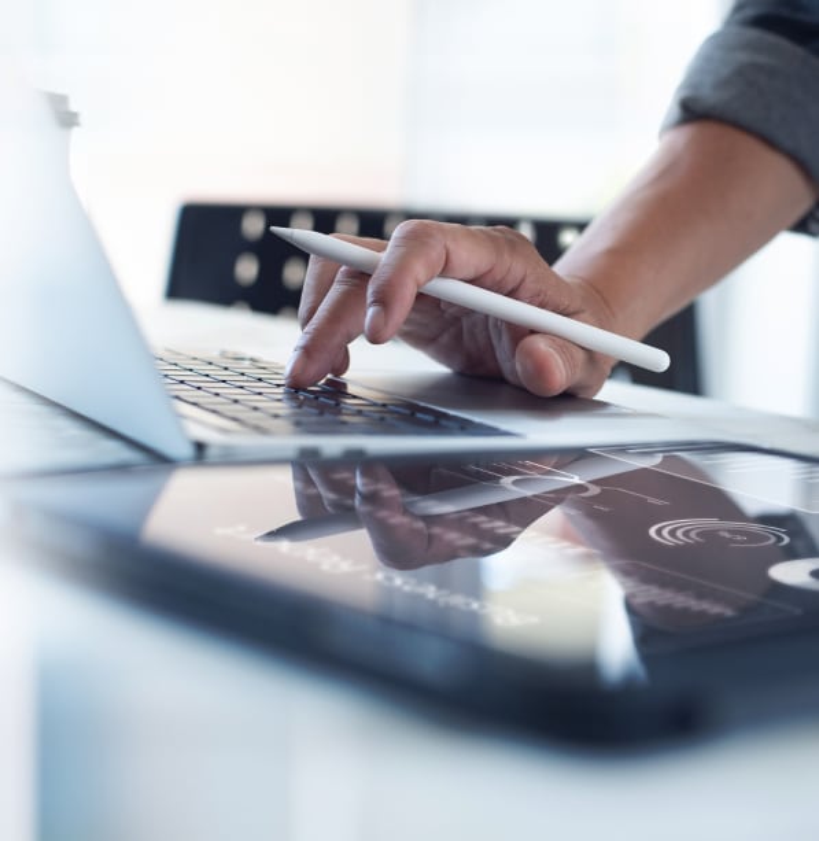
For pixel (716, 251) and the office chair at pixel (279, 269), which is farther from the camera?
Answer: the office chair at pixel (279, 269)
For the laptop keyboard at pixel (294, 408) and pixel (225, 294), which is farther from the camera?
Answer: pixel (225, 294)
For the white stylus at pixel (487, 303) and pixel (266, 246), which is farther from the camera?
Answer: pixel (266, 246)
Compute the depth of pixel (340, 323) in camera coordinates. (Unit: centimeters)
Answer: I'd estimate 80.9 cm.
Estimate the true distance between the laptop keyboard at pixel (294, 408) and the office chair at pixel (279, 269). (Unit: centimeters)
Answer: I get 85.4 cm.
